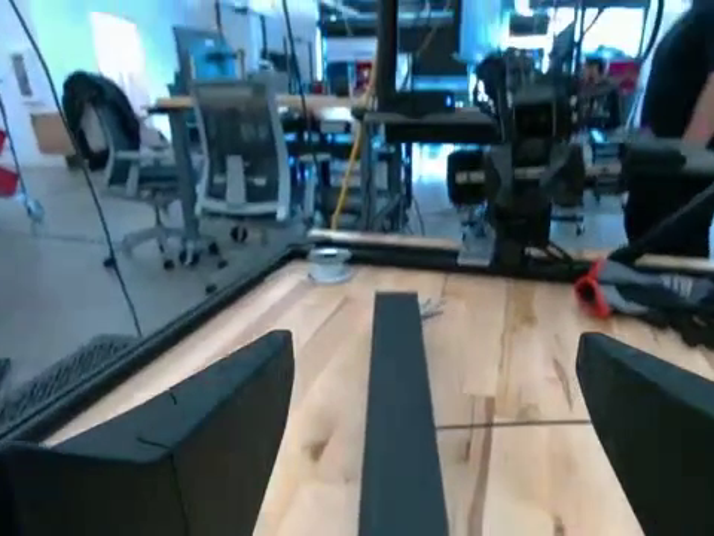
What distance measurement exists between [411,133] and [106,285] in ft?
7.452

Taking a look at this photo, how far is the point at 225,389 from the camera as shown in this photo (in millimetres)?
77

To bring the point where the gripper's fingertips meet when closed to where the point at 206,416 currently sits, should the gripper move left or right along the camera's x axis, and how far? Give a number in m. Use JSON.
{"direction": "left", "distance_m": 0.041}

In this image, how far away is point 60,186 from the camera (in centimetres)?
413.4

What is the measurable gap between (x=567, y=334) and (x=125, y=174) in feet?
8.472

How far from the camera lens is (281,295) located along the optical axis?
67.0 cm

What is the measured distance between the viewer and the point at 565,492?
334mm

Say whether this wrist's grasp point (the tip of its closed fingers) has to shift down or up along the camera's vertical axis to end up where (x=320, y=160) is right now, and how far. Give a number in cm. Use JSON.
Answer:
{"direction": "up", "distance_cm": 65.6}

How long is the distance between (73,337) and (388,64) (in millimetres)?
1918

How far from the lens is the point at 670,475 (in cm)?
7.3

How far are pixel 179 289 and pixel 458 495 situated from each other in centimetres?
252.8

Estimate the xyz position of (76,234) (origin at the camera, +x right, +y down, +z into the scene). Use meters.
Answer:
(-1.962, -0.236, 3.554)

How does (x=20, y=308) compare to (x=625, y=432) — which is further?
(x=20, y=308)

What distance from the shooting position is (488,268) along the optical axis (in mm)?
710

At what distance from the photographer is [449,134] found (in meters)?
1.052

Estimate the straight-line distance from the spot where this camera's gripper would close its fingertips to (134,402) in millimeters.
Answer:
431

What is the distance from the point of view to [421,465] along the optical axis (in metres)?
0.299

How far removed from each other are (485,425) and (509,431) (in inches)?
0.81

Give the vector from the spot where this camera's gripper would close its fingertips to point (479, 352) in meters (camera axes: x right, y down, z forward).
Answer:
(0.113, 0.071, 0.402)

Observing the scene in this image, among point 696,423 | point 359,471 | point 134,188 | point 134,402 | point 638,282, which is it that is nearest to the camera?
point 696,423

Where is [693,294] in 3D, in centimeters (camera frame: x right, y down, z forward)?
(44.5, 3.4, 59.4)

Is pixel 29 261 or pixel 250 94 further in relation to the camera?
pixel 29 261

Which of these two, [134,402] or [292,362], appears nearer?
[292,362]

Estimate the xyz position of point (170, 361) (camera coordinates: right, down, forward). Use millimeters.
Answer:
(-196, 98, 527)

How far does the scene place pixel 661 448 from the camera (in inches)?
2.95

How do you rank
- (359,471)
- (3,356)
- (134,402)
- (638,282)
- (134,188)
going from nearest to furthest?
(359,471)
(134,402)
(638,282)
(3,356)
(134,188)

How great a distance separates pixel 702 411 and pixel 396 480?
0.815 ft
